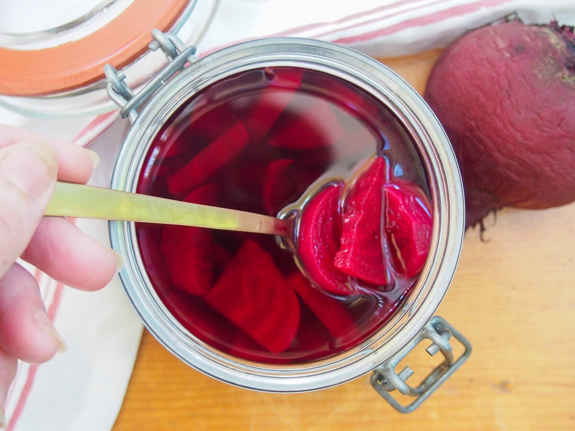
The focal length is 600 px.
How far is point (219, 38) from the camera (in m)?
0.24
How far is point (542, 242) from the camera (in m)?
0.25
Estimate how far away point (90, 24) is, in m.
0.22
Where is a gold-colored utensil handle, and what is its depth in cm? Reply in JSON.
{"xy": [156, 210], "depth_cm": 15.6}
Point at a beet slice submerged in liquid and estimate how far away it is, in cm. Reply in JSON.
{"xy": [257, 298], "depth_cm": 21.0}
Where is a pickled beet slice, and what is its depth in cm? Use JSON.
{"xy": [364, 228], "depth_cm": 20.6}
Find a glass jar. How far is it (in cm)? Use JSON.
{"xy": [419, 295], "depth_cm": 19.6}
